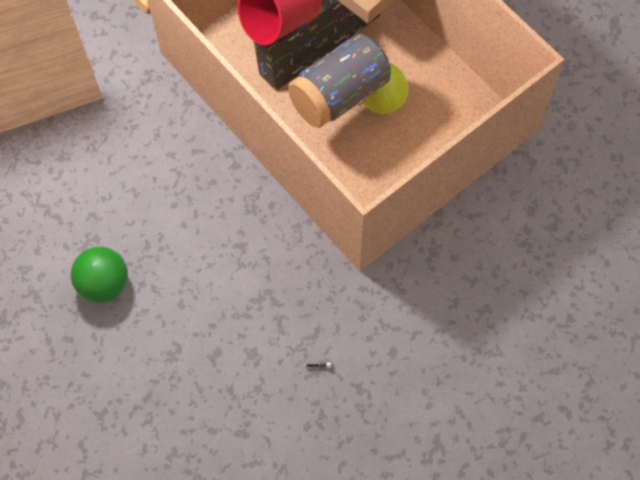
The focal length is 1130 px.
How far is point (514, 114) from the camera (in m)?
1.31
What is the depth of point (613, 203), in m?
1.40
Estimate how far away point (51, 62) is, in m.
1.34
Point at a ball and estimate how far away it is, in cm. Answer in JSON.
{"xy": [99, 274], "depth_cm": 129.7}
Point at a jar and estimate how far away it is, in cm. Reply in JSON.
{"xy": [340, 80], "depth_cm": 131.1}
